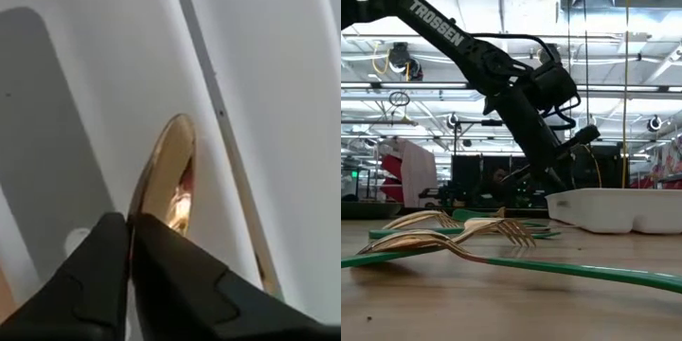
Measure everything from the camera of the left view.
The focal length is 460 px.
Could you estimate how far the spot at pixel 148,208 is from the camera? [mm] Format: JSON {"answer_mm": 113}
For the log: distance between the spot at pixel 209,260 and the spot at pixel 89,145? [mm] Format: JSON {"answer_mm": 66}
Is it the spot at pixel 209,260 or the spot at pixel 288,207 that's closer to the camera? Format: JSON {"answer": "spot at pixel 209,260"}
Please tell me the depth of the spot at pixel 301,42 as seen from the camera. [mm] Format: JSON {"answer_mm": 185}
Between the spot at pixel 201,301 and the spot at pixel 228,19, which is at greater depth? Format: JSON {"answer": "spot at pixel 228,19"}
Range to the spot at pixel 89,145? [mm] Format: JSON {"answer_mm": 135}
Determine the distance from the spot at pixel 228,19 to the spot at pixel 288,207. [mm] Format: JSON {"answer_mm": 76}
